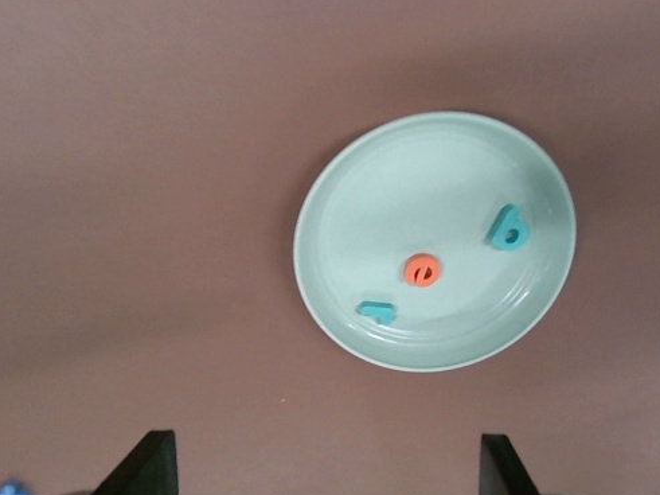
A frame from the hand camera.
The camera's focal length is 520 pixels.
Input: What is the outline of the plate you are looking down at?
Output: Round, slightly oval
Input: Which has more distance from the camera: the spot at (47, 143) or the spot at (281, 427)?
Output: the spot at (281, 427)
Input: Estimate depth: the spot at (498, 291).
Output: 39.4 centimetres
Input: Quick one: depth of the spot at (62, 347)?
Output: 41.9 centimetres
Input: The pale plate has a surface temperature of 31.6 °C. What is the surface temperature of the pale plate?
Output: The surface temperature of the pale plate is 31.6 °C.
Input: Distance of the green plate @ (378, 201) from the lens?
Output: 36.5 centimetres
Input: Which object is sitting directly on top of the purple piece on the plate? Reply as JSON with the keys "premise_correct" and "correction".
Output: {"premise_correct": false, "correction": "There is no purple piece on the plate; the pieces there are orange and teal-blue, and nothing is on top of any of them."}
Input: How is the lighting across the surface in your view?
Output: The lighting is soft and rather dim, with gentle shadows and a few small glints near the plate's lower right rim.
